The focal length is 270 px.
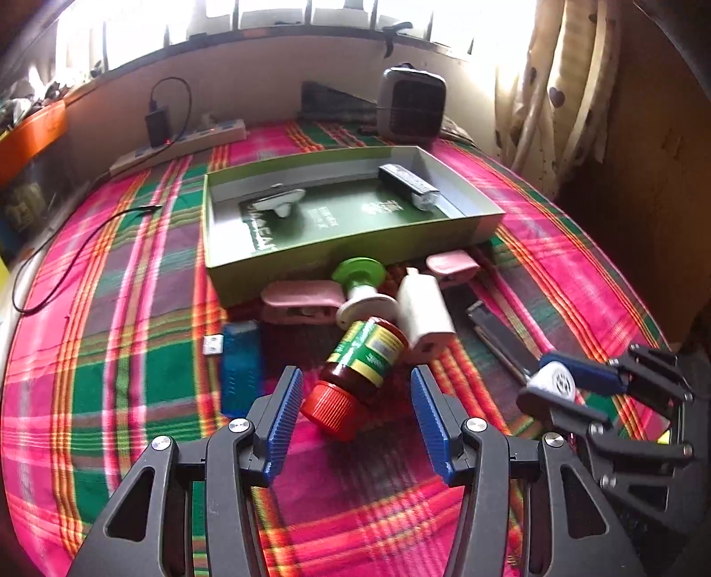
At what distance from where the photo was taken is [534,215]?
29.3cm

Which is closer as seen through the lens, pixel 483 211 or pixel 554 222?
pixel 483 211

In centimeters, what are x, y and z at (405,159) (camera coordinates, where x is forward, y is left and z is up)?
(29.1, -6.0, 17.0)

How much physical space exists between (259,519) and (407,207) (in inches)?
10.51

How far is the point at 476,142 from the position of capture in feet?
2.059

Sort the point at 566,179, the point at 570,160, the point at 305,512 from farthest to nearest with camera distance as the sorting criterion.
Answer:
the point at 566,179, the point at 570,160, the point at 305,512

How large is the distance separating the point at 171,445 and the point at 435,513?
0.116m

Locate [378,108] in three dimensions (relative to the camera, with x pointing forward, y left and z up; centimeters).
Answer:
(35.5, -3.8, 30.8)

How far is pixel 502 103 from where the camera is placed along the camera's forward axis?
1.425 ft

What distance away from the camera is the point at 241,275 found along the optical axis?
5.71 inches

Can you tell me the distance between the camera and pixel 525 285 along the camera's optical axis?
203 millimetres

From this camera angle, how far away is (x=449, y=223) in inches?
7.37

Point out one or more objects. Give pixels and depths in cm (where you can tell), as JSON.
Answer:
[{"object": "white power strip", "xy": [178, 147], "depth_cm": 32.5}, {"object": "green-and-yellow label", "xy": [361, 369], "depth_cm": 11.4}, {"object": "pink-and-green plaid cloth", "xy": [110, 355]}]

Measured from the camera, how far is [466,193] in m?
0.245

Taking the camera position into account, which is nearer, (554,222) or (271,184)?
(271,184)

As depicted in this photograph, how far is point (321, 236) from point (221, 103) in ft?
1.433

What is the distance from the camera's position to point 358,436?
0.403ft

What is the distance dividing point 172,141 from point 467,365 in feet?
1.682
